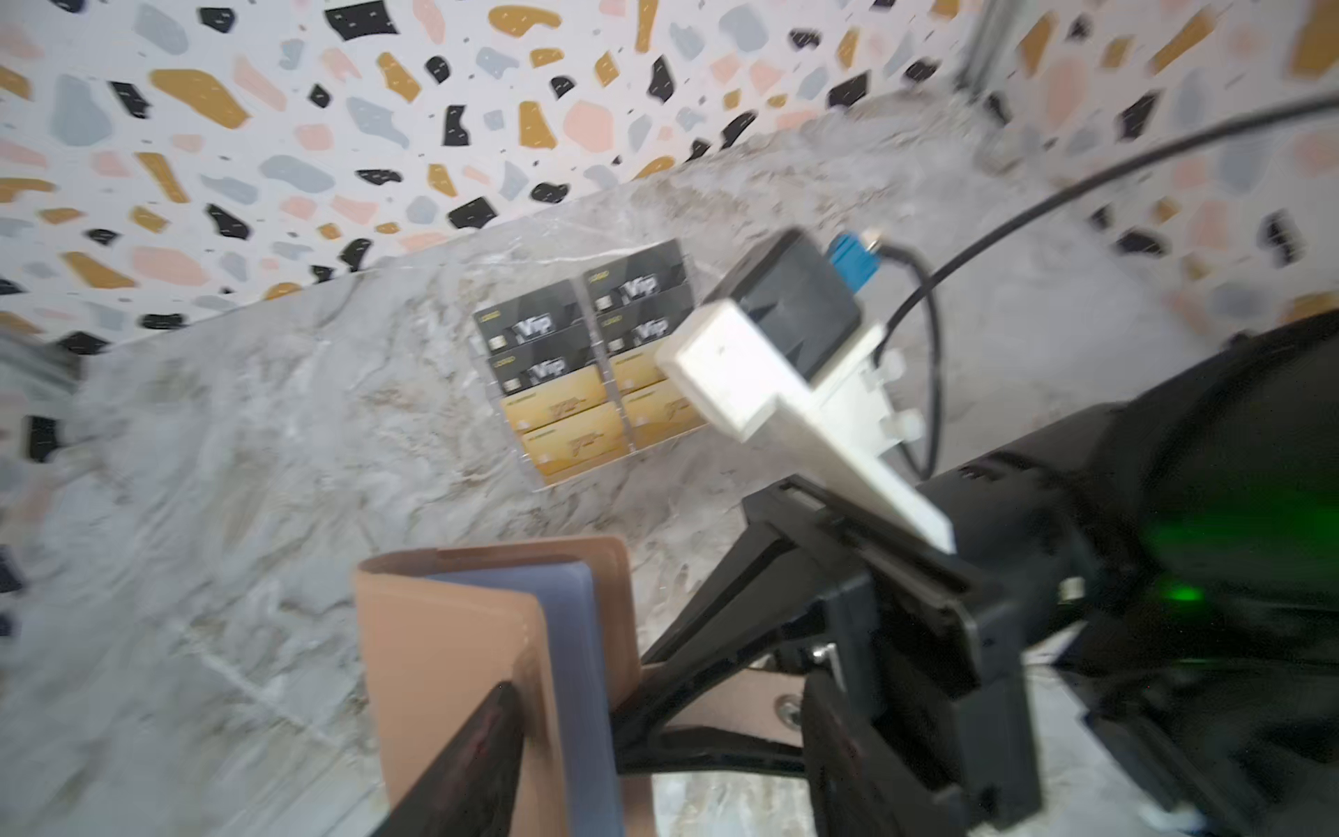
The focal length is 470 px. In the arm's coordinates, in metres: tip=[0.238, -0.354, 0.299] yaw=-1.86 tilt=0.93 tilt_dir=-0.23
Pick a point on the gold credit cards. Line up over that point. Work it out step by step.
Gold credit cards: pixel (568, 427)
Where the gripper would land: (675, 695)
Error right in the image ≈ -0.101 m
Error up in the image ≈ 0.189 m
Image right, in the arm's axes = (cos(yaw), sin(yaw)) = (cos(-1.86), sin(-1.86)) = (-0.285, -0.958)
Image up, in the arm's axes = (-sin(yaw), cos(yaw)) = (0.958, -0.285)
Move = error right × image right + error up × image up = -0.101 × (-0.285, -0.958) + 0.189 × (0.958, -0.285) = (0.210, 0.043) m
Goal = tip + move = (0.238, -0.354) + (0.210, 0.043) = (0.448, -0.311) m
Distance to move = √(0.210² + 0.043²) = 0.214 m
Lined up before the move (within 0.02 m)? 0.214 ≥ 0.02, so no
